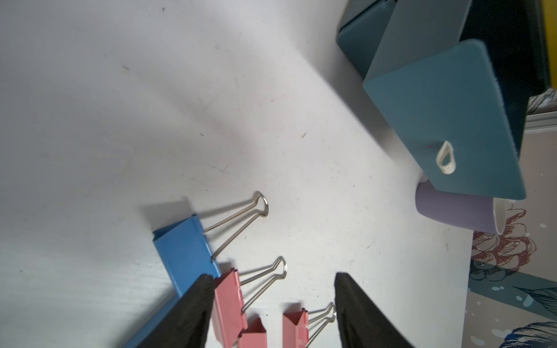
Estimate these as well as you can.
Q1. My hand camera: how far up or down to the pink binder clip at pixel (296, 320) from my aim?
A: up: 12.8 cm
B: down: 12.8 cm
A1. B

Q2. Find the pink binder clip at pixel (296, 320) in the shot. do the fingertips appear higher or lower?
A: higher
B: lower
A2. A

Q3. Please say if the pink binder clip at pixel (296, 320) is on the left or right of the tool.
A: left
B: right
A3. B

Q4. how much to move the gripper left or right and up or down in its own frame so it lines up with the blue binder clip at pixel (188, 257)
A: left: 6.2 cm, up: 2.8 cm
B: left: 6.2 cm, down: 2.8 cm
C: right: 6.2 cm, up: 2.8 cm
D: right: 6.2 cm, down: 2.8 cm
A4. B

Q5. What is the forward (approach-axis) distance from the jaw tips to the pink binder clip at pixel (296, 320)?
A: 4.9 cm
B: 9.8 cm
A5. A

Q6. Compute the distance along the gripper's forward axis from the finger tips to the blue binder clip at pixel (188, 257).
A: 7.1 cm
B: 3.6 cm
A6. B

